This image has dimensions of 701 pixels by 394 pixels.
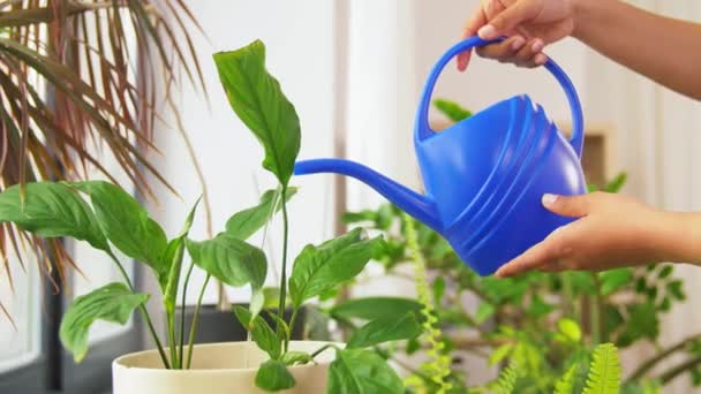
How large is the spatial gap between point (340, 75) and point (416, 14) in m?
0.29

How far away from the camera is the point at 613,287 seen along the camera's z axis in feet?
5.50

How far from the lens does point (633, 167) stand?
3.08 metres

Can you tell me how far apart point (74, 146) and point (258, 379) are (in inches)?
14.5

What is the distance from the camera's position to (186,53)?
2.02 meters

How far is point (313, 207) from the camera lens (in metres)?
2.21

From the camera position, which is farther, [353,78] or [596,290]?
[353,78]

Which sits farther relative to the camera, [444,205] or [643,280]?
[643,280]

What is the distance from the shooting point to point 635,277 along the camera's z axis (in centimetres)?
218

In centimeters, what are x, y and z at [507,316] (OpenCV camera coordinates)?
(39, 30, 219)

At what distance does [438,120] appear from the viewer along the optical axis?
2648mm

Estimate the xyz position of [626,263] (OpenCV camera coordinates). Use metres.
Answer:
(0.24, 0.06, 0.78)

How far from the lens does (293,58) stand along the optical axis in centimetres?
219

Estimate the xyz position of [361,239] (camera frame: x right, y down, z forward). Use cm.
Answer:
(1, 3, 67)

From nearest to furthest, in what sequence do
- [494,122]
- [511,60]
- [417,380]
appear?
[494,122] < [511,60] < [417,380]

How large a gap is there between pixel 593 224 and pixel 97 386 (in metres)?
1.28

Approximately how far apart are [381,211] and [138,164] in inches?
24.8

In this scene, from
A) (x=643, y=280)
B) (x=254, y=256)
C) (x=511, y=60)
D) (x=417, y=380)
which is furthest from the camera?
(x=643, y=280)

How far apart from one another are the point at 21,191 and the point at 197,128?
1480 millimetres

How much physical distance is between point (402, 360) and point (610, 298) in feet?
2.76

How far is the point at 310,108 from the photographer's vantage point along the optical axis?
2.22 m

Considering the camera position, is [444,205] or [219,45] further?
[219,45]

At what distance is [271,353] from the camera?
0.63 metres
